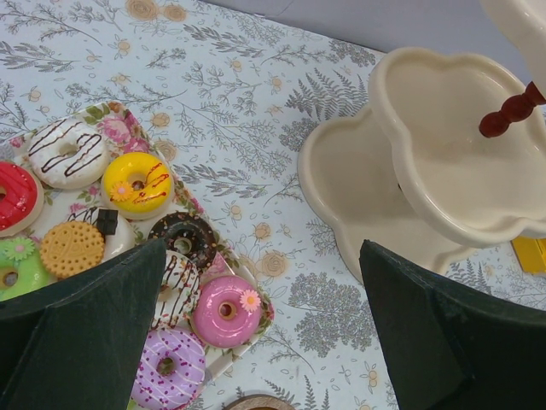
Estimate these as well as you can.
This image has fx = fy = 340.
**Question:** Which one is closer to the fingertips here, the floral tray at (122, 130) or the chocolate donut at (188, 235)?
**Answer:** the chocolate donut

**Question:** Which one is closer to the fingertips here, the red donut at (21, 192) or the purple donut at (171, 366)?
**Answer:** the purple donut

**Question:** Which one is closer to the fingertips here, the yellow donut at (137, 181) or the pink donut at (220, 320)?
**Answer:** the pink donut

